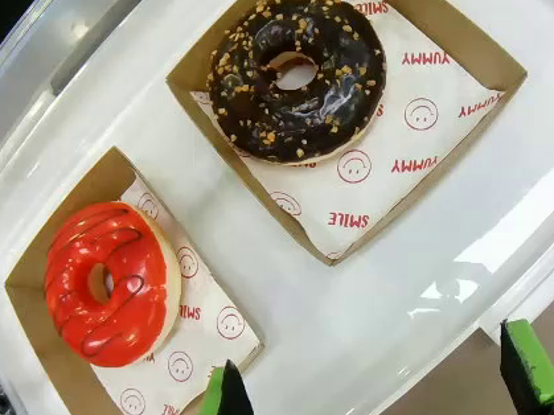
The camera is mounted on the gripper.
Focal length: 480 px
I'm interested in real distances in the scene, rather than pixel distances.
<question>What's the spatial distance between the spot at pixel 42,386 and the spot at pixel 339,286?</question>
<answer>About 20.5 cm apart.</answer>
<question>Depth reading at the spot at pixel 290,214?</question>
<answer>Estimated at 25.0 cm.</answer>
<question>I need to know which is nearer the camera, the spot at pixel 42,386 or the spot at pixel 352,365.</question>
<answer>The spot at pixel 352,365 is closest.</answer>
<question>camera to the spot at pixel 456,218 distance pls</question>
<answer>22.6 cm from the camera.</answer>
